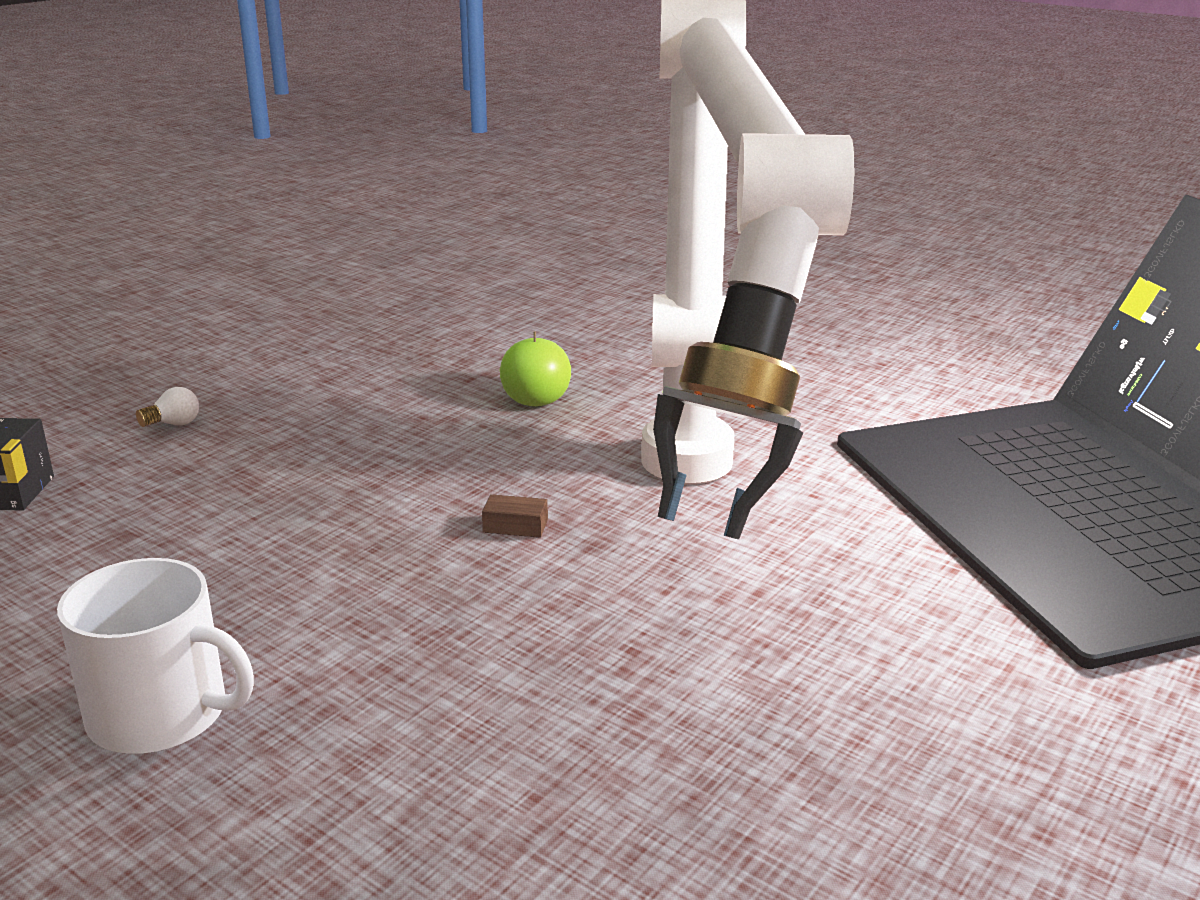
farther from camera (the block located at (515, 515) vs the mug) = the block
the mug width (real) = 95 mm
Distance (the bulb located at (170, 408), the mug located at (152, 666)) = 454 mm
